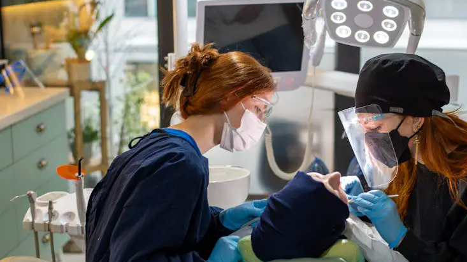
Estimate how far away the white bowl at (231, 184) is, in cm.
246.1
